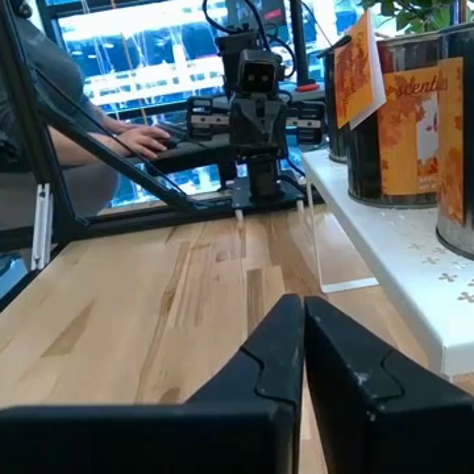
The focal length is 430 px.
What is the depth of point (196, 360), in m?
0.397
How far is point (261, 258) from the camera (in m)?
0.586
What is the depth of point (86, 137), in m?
0.706
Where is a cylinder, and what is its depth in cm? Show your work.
Location: (393, 150)
Edges: (392, 206), (394, 38)
Span in pixels = √((394 - 392)² + (206 - 38)²) = 168 px
True span ≈ 8.9 cm
Distance = focal length · true span / span in pixels = 430 · 8.9 / 168 = 22.8 cm
